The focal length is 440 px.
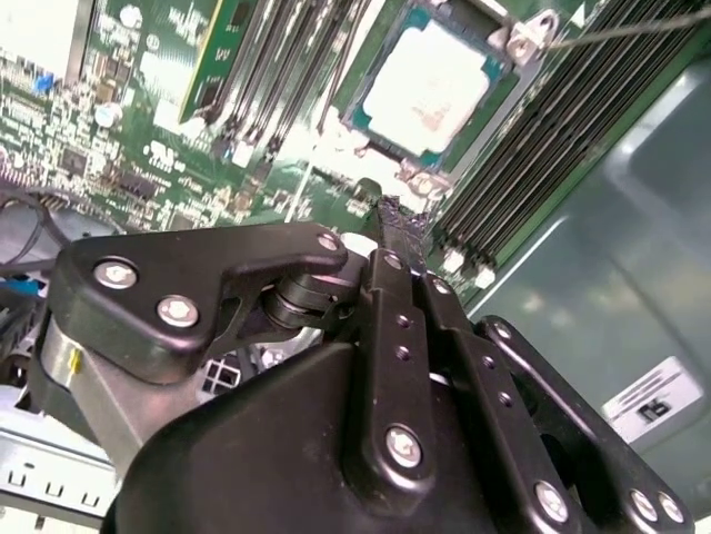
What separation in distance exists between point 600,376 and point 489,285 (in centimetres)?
9.5

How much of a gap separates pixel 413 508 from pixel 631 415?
11.9 cm

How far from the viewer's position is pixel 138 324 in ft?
0.214

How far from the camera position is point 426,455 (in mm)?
63

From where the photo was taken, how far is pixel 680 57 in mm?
182

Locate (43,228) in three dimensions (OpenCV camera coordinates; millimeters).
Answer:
(-166, -19, 234)

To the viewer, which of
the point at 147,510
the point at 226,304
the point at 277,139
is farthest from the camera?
the point at 277,139

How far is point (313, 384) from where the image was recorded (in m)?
0.076

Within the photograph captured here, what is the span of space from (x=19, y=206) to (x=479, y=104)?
0.242 metres

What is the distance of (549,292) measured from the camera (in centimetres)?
20.6

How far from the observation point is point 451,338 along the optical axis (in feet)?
0.329

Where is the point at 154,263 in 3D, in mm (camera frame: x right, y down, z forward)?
(-35, 0, 78)

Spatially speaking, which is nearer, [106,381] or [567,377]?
[106,381]

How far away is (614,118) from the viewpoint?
0.645 ft

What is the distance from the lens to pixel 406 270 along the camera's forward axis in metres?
0.125

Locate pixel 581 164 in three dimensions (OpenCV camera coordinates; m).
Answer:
(0.109, -0.048, 0.209)

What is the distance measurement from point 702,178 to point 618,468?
0.425ft

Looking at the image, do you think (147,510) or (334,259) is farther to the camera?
(334,259)

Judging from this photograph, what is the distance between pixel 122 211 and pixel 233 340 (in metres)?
0.168

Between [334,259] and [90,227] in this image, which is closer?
[334,259]

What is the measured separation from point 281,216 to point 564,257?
0.140m

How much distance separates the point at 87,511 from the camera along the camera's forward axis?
244mm

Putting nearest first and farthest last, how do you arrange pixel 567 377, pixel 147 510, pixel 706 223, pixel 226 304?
1. pixel 147 510
2. pixel 226 304
3. pixel 706 223
4. pixel 567 377
